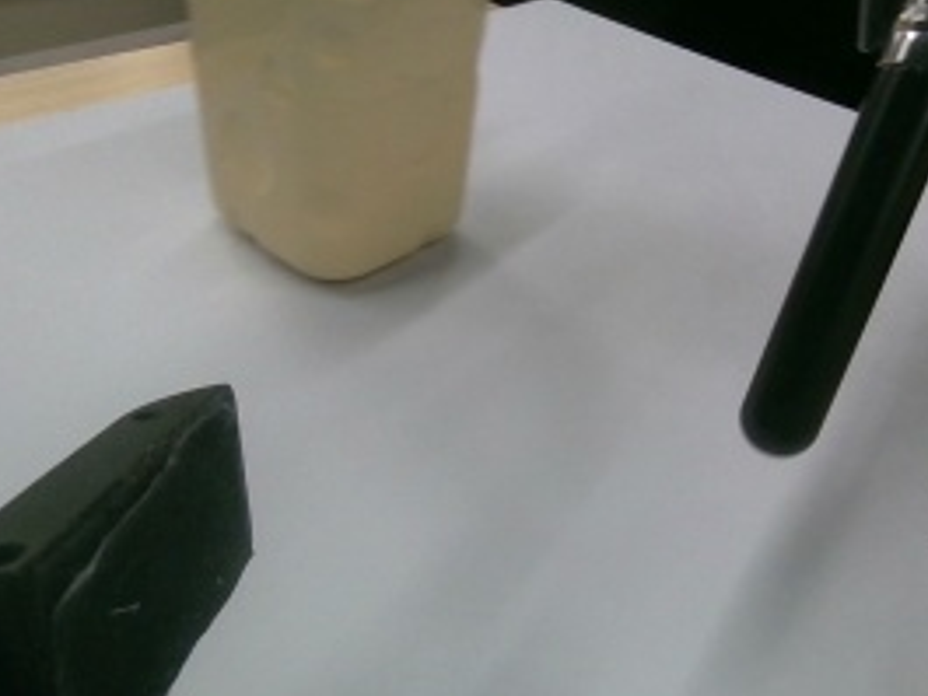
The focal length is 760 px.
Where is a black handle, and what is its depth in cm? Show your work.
Pixel: (908, 113)
Edge pixels: (764, 445), (927, 70)
Apparent span = √((927 − 764)² + (445 − 70)²) = 409 px
Actual span ≈ 7.4 cm
Distance from the camera = focal length × actual span ÷ apparent span = 760 × 7.4 ÷ 409 = 13.8 cm
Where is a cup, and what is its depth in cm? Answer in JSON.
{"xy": [334, 26], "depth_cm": 22.1}
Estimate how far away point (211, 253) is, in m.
0.292
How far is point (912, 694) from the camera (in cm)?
19.7
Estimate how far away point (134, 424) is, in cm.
7.9
